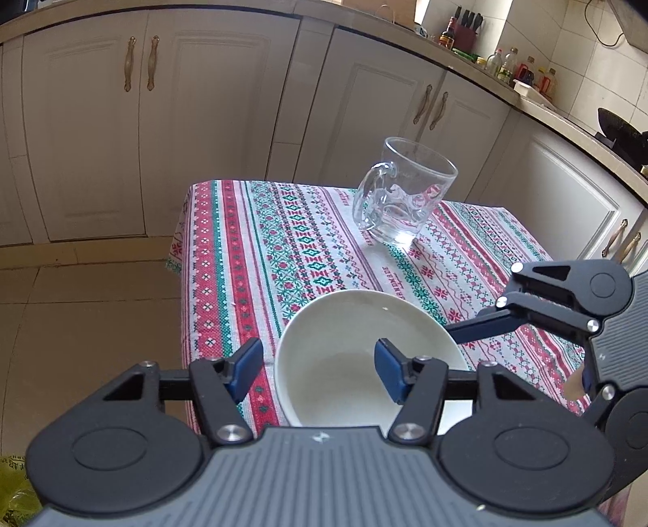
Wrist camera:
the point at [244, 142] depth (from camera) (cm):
75.2
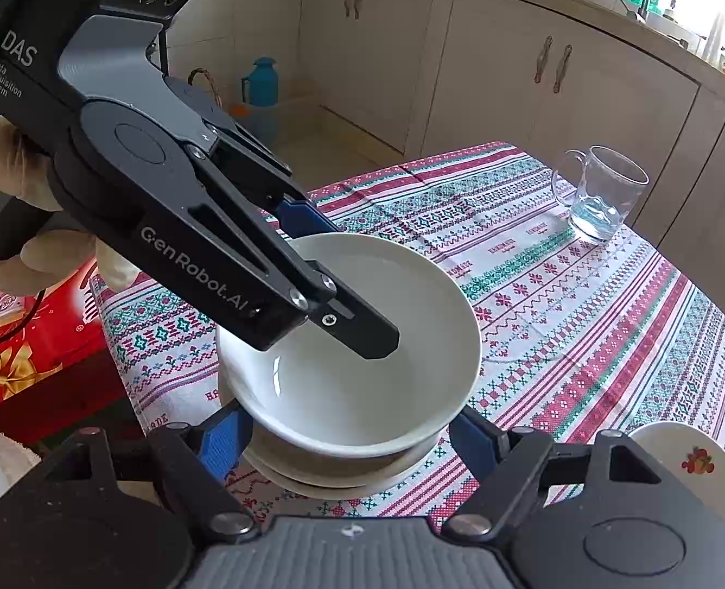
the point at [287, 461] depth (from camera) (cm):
13.1
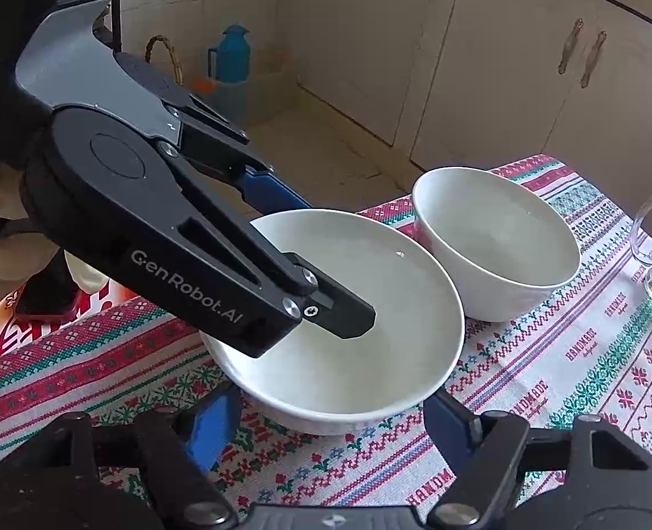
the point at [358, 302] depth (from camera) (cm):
15.0
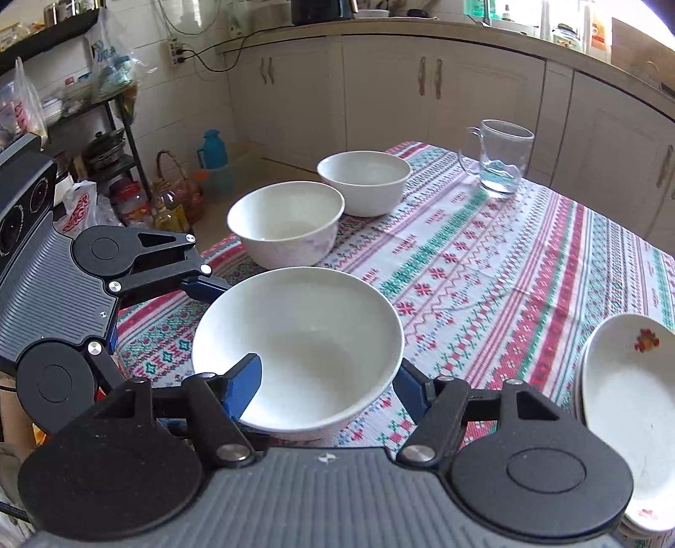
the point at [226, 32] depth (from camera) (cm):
123.1
